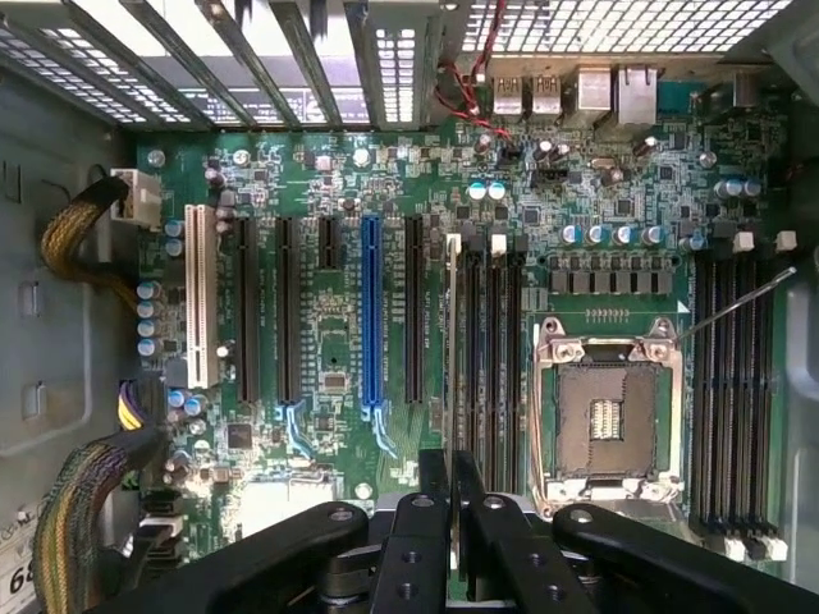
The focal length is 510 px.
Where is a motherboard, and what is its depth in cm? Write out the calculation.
Pixel: (365, 299)
Edges: (140, 322), (781, 322)
Span in pixels = 781 − 140 = 641 px
Physical span ≈ 31.4 cm
Depth = focal length × physical span / span in pixels = 510 × 31.4 / 641 = 25.0 cm
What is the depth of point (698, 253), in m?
0.244
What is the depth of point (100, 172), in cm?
22.9
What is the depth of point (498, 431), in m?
0.249
